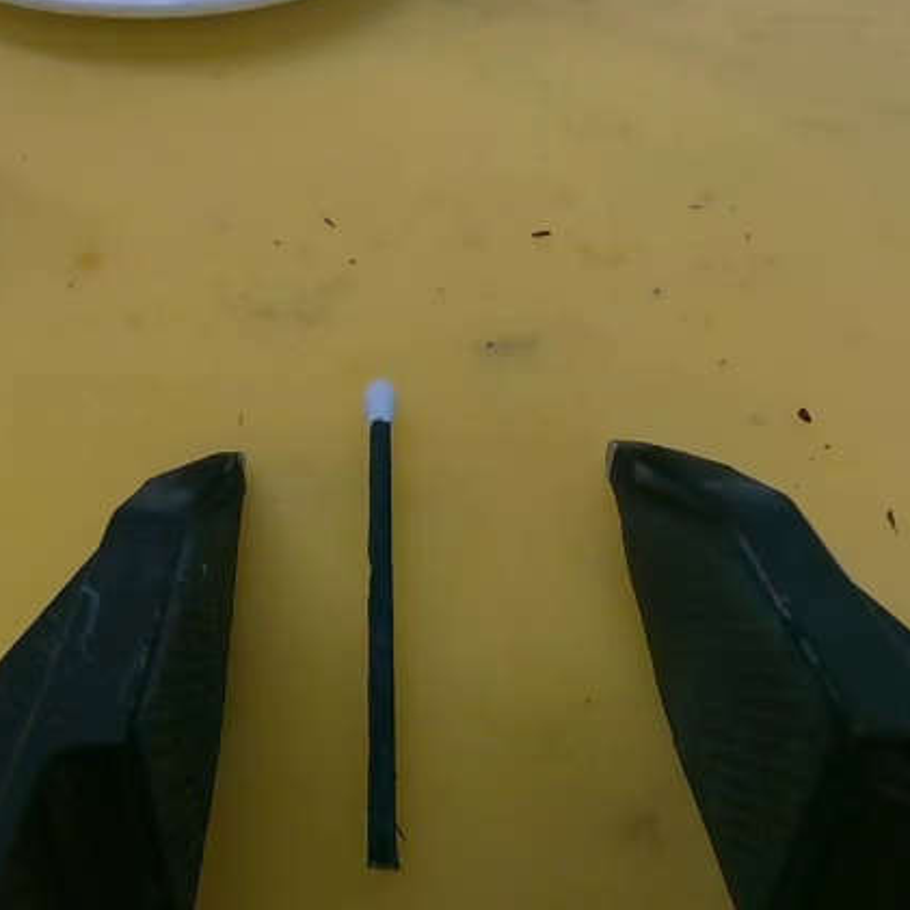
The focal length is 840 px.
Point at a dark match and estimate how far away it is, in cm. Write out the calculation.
Position in the image: (379, 619)
Endpoints: (381, 381), (383, 867)
Apparent size = √((383 - 381)² + (867 - 381)²) = 486 px
Actual size ≈ 5.7 cm
Depth = focal length × actual size / apparent size = 840 × 5.7 / 486 = 9.9 cm
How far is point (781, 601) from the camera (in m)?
0.07
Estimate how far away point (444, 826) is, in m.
0.08
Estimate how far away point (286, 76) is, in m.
0.16
